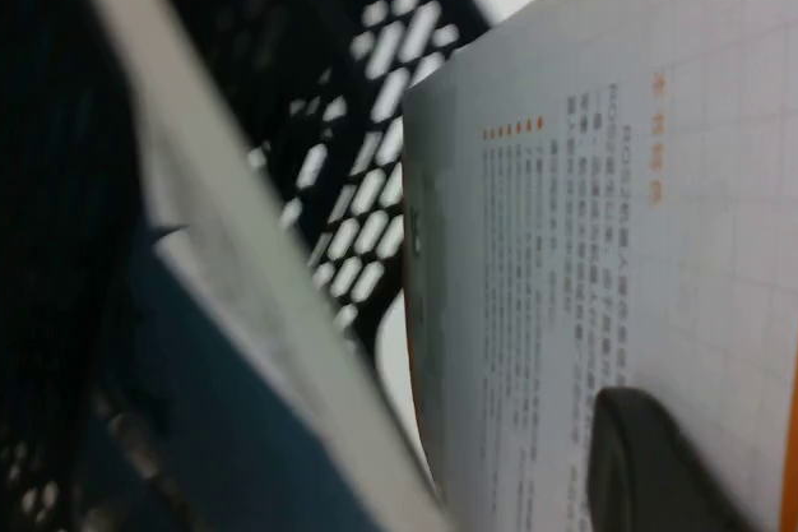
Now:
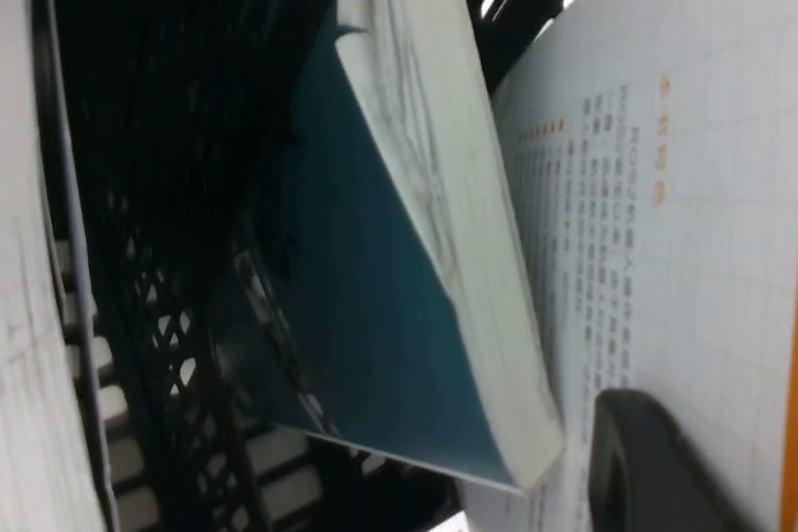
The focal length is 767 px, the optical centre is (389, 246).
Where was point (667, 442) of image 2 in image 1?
on the gripper
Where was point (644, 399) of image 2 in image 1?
on the gripper
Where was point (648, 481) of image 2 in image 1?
on the gripper
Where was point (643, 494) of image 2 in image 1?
on the gripper
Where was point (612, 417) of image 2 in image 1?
on the gripper
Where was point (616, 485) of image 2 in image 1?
on the gripper
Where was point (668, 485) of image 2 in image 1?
on the gripper
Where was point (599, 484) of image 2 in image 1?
on the gripper
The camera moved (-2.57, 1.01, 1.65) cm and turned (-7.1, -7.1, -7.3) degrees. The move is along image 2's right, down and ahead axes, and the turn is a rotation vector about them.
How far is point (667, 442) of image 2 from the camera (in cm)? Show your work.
Same point in image 1: it moves with the camera, so can't triangulate
Depth ≈ 9.2 cm
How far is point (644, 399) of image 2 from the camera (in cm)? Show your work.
Same point in image 1: it moves with the camera, so can't triangulate
Depth ≈ 10.5 cm
